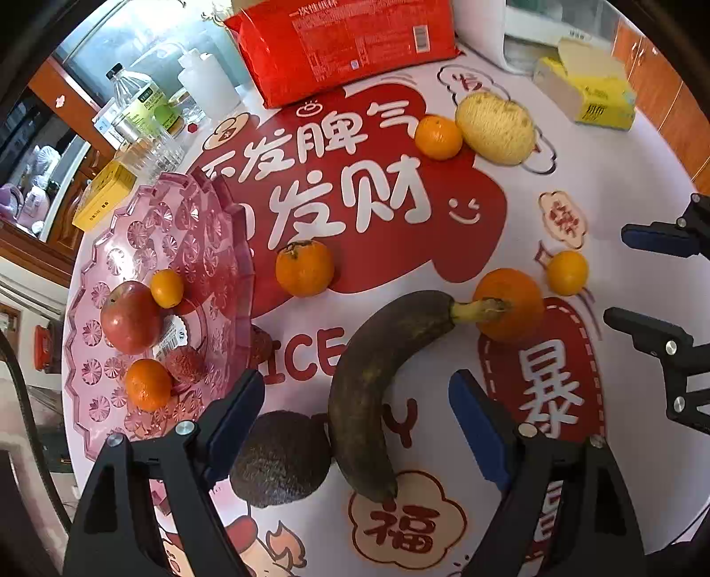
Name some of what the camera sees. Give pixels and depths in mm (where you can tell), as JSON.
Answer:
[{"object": "desk", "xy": [621, 187]}, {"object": "avocado", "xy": [280, 462], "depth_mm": 122}, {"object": "blackened banana", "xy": [377, 382], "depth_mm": 145}]

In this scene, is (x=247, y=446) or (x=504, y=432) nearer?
(x=504, y=432)

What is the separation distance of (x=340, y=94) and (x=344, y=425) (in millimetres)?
346

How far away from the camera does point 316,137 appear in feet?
0.809

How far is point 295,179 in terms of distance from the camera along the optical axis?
233 mm

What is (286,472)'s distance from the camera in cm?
12.2

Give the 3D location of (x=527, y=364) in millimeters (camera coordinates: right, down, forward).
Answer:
(117, 42, 152)

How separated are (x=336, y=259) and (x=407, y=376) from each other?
0.318 ft

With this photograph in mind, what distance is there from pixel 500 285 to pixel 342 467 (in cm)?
13.7

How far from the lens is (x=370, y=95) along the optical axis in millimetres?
255

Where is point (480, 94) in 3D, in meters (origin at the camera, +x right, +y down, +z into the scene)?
(0.104, -0.169, 0.157)

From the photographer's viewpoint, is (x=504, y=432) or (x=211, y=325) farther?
(x=211, y=325)

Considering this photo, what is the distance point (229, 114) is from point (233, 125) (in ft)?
0.151

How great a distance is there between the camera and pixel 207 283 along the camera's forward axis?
8.44 inches

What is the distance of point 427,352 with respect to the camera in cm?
17.0

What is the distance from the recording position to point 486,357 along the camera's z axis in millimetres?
160

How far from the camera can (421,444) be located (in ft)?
0.504

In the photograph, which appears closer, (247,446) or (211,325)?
(247,446)
